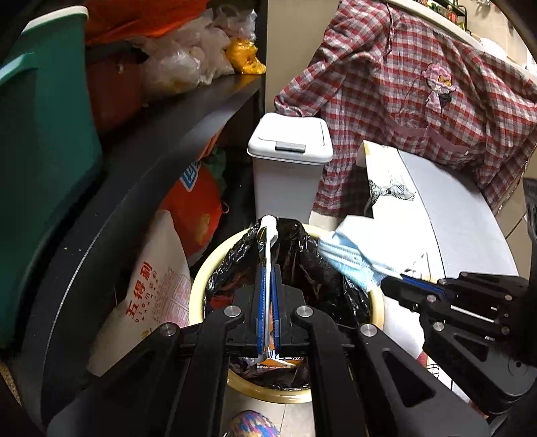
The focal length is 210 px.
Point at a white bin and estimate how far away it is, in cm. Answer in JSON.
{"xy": [289, 151], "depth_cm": 42.3}
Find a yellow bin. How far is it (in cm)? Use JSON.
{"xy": [278, 396], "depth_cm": 17.4}
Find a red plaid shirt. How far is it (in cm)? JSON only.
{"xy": [385, 78], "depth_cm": 41.6}
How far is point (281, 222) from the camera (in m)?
0.30
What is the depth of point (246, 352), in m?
0.06
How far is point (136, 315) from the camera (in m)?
0.20
